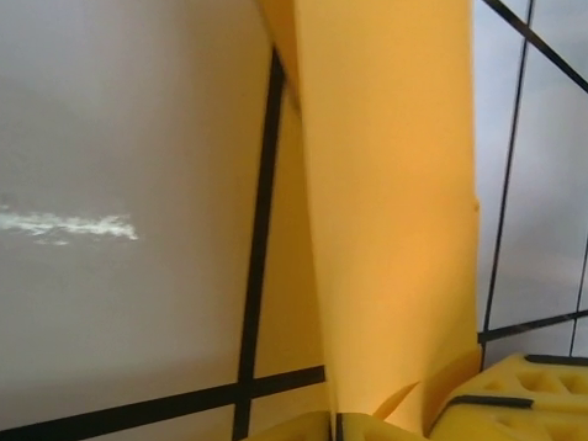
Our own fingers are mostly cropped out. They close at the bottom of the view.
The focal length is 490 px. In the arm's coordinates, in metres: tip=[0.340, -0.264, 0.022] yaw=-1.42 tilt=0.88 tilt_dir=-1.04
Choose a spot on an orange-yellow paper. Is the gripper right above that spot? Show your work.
Orange-yellow paper: pixel (376, 60)
Going straight down, the gripper lands at: (293, 415)
Error right in the image ≈ 0.021 m
Error up in the image ≈ 0.073 m
Image right, in the arm's axes = (cos(yaw), sin(yaw)) = (cos(-1.42), sin(-1.42)) = (0.150, -0.989)
Image up, in the arm's axes = (-sin(yaw), cos(yaw)) = (0.989, 0.150)
Move = error right · image right + error up · image up = 0.021 · (0.150, -0.989) + 0.073 · (0.989, 0.150) = (0.075, -0.010) m
New position = tip + move = (0.340, -0.264) + (0.075, -0.010) = (0.415, -0.274) m
Length of the move = √(0.075² + (-0.010)²) = 0.076 m
Lined up (within 0.02 m)? 0.076 ≥ 0.02, so no
